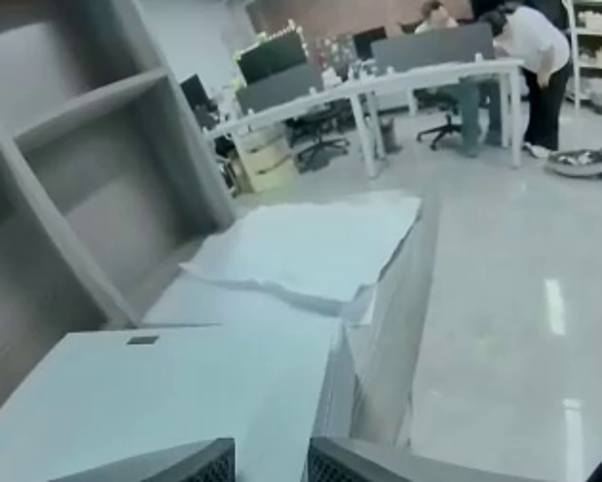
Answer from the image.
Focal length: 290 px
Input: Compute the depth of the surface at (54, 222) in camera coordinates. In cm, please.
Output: 24.8 cm
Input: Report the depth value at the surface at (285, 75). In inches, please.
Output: 90.2 in
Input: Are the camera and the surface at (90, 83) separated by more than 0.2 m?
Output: Yes
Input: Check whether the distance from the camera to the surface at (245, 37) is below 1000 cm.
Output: Yes
